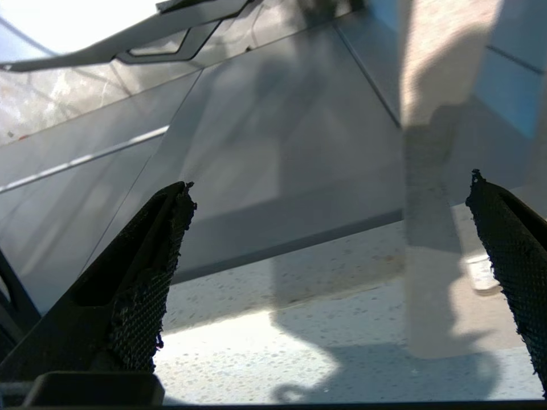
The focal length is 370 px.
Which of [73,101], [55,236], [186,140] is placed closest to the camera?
[55,236]

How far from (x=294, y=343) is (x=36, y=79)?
96.1 centimetres

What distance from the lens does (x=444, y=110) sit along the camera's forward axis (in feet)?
0.40

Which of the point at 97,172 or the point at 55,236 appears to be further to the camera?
the point at 97,172

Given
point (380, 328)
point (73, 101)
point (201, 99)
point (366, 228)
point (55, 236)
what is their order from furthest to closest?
point (73, 101)
point (201, 99)
point (55, 236)
point (366, 228)
point (380, 328)

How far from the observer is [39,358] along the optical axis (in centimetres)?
6.4

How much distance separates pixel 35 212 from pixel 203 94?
32.0cm

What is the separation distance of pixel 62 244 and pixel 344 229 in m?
0.30

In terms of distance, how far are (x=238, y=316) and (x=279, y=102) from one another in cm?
35.5

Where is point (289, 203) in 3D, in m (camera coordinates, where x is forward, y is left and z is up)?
(0.301, -0.013, 0.002)

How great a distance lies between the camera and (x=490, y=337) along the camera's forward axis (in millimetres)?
198

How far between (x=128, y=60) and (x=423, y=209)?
702 millimetres

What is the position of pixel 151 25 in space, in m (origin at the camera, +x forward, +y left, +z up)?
(0.647, 0.211, 0.311)

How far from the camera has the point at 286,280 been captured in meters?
0.20

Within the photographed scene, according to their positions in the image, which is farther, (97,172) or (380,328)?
(97,172)

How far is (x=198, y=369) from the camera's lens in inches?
8.66

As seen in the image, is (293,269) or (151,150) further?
(151,150)

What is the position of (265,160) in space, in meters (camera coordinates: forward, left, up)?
(0.376, 0.008, 0.045)

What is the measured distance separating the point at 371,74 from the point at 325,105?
0.260 ft

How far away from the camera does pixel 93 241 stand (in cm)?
37.3

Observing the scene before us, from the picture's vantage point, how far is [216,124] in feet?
1.65

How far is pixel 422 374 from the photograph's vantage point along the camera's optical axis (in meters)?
0.22

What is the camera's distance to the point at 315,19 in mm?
774
